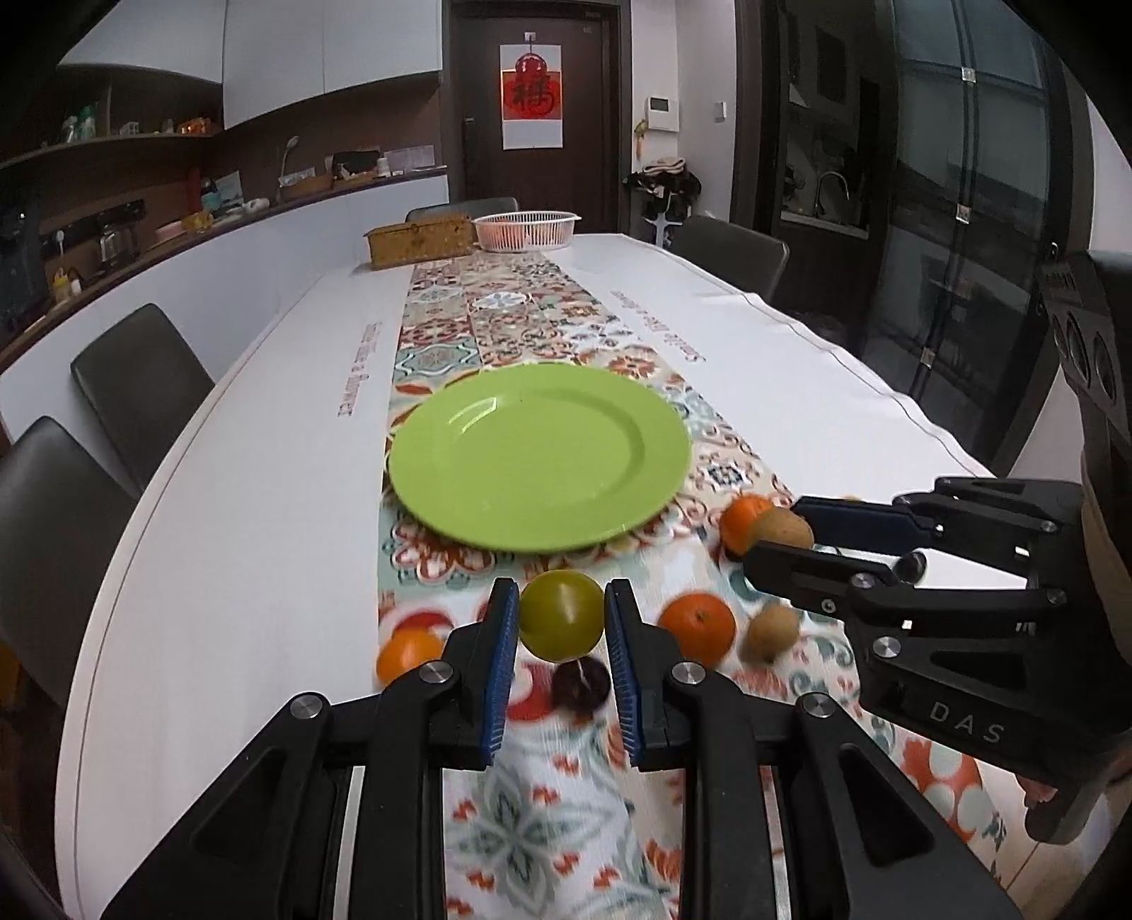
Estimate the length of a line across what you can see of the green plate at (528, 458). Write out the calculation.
True size ≈ 21.2 cm
Opposite edges: (389, 457), (689, 457)
Size in the image = 689 - 389 = 300 px
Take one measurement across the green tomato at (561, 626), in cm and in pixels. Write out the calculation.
True size ≈ 2.8 cm
Opposite edges: (561, 570), (561, 662)
Size in the image = 662 - 570 = 92 px
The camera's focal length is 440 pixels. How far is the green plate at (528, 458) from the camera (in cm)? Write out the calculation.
Distance from the camera = focal length × true size / size in the image = 440 × 21.2 / 300 = 31.1 cm
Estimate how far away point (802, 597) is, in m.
0.119
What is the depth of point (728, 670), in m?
0.195
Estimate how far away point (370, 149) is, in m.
1.479
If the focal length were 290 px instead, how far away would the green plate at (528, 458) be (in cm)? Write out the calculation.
Distance from the camera = focal length × true size / size in the image = 290 × 21.2 / 300 = 20.5 cm
